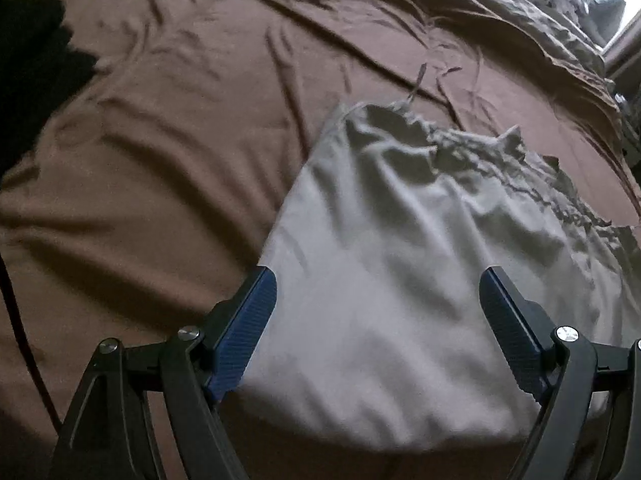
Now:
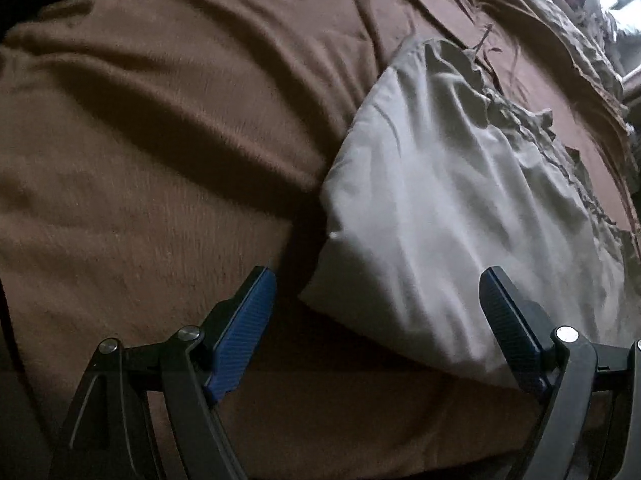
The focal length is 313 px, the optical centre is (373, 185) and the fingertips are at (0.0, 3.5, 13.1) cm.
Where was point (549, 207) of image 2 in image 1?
[514, 248]
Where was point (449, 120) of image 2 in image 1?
[380, 198]
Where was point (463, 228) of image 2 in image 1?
[396, 318]
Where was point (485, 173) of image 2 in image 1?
[425, 245]
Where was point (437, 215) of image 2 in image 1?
[354, 320]
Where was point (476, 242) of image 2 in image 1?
[414, 329]
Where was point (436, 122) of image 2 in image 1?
[365, 205]
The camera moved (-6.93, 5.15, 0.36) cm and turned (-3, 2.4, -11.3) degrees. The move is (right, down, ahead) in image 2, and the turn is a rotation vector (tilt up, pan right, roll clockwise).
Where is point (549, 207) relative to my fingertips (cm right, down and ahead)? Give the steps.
Match in image 1: (514, 248)
Lens distortion: too large to triangulate
Depth: about 29.2 cm
Right of the camera: about 18.4 cm
Down from the camera: about 2.2 cm
Offset = (right, down, depth) - fingertips = (18.4, 2.2, 29.2) - (0.0, 3.5, 13.1) = (18.4, -1.3, 16.1) cm
Would closing now pinch that exact spot? no
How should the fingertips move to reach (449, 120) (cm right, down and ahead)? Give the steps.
Match in image 1: (380, 198)
Lens distortion: small
Without the rotation = (380, 198) rotated by (3, -2.4, 11.3) degrees = (366, 182)
Shift in x = 366 - 449 = -83 px
Pixels from centre = 366 - 373 = -7 px
Depth = (focal length * move right - pixels from centre * move ahead) / shift = (313 * (-6.93) - (-7) * 0.36) / (-83) = (-2169.09 - (-2.52)) / (-83) = -2166.57 / (-83) = 26.1 cm
Right of the camera: about 6.6 cm
Down from the camera: about -5.7 cm
Offset = (right, down, depth) - fingertips = (6.6, -5.7, 26.1) - (0.0, 3.5, 13.1) = (6.6, -9.2, 13.0) cm
Would closing now pinch that exact spot? no
